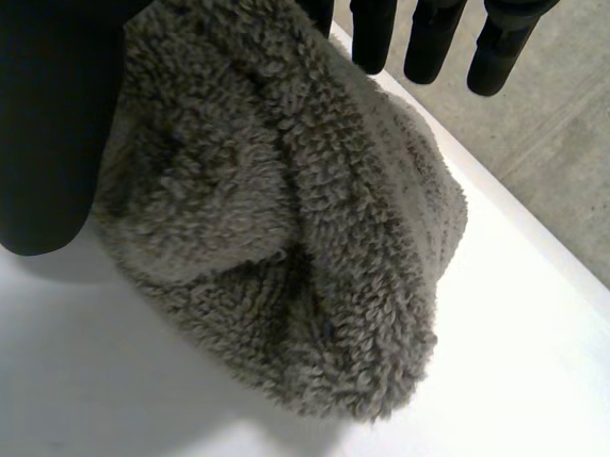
The spot at pixel (448, 365) is at a depth of 0.176 metres.
The spot at pixel (503, 99) is farther from the camera than the spot at pixel (464, 340) by 0.398 metres.
The depth of the spot at pixel (595, 14) is 0.525 metres.
The camera is separated from the spot at pixel (466, 276) by 0.253 metres.
The scene depth at the spot at pixel (397, 48) is 0.697 metres.
